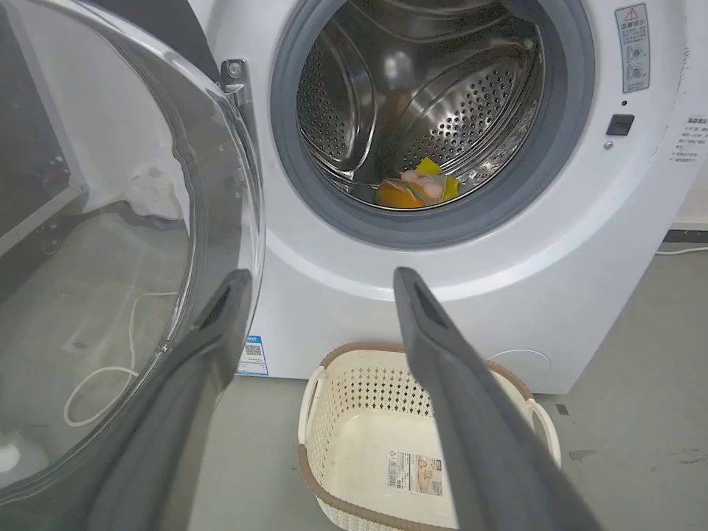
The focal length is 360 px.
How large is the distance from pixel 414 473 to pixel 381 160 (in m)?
0.607

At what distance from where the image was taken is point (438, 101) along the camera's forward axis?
2.352 feet

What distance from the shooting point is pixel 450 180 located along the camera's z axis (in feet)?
2.274

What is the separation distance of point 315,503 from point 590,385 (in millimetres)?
539

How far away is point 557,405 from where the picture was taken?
0.663 meters

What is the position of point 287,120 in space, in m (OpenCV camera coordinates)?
(-0.075, -0.162, 0.396)

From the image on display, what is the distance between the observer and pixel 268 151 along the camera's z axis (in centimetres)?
41.8

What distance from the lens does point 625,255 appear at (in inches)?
18.32

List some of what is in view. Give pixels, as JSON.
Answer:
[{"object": "washing machine door", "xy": [43, 295]}]

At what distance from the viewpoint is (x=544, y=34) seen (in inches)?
13.82

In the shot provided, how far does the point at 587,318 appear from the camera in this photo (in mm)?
533

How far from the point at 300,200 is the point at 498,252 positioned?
0.269 meters

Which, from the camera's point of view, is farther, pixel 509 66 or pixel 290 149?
pixel 509 66

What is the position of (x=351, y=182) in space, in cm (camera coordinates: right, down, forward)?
(-0.8, -18.1, 79.2)

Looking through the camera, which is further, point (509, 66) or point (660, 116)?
point (509, 66)

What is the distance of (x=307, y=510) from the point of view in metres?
0.516

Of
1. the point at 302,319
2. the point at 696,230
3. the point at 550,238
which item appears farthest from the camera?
the point at 696,230

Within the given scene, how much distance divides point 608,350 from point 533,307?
1.227ft
